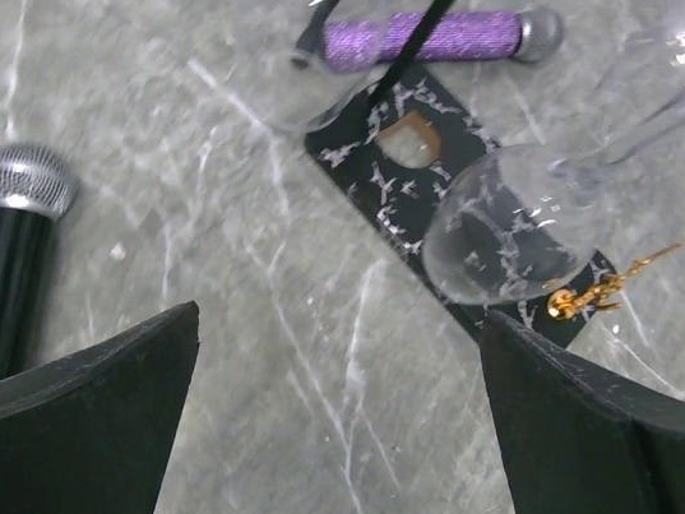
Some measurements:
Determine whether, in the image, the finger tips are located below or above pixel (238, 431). above
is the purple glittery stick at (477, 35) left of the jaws no
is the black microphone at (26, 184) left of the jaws yes
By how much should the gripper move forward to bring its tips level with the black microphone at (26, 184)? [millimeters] roughly 138 mm
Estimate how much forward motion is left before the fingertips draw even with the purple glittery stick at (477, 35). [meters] roughly 0.367 m
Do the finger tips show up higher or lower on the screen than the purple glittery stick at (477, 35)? lower
